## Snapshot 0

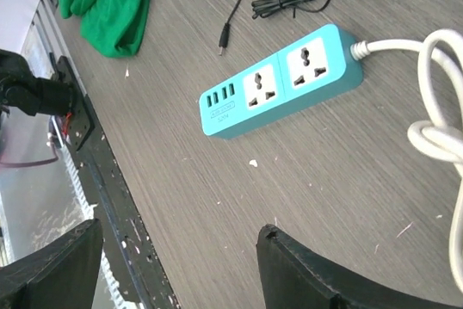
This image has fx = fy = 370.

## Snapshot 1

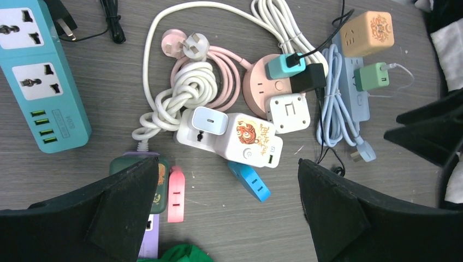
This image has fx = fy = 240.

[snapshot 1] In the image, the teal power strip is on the left.
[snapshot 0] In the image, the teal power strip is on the right.
